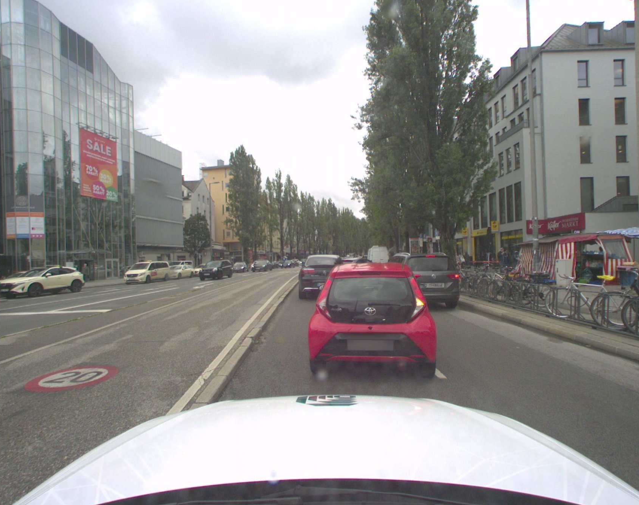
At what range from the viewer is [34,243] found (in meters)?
32.7

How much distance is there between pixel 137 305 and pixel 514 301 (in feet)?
38.2

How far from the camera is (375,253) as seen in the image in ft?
120

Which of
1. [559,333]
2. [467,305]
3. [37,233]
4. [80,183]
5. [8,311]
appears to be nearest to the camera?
[559,333]

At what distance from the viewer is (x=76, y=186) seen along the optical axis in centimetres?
3639

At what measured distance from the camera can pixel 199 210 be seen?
3144 inches

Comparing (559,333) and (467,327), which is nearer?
(559,333)

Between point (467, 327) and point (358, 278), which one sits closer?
point (358, 278)

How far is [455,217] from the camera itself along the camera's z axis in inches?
1061

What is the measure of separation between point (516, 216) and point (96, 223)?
42.1 m

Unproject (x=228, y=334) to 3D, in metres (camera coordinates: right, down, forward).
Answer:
(-1.71, 1.52, 6.86)

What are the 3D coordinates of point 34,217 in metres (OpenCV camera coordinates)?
(-25.25, -3.07, 32.51)

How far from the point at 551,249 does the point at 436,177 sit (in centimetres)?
1290

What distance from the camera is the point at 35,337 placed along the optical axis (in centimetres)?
715

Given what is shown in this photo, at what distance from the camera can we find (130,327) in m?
8.01

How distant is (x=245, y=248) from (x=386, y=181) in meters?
48.8

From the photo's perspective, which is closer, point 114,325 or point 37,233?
point 114,325

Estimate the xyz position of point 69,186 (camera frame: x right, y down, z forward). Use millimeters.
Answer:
(-24269, -6361, 35716)

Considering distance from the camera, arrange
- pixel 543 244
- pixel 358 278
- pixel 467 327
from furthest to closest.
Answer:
pixel 543 244, pixel 467 327, pixel 358 278

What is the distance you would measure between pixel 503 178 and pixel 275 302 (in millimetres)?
33065

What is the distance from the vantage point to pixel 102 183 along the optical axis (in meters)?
39.4

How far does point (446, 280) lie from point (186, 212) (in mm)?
73223

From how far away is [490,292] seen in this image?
10960 mm
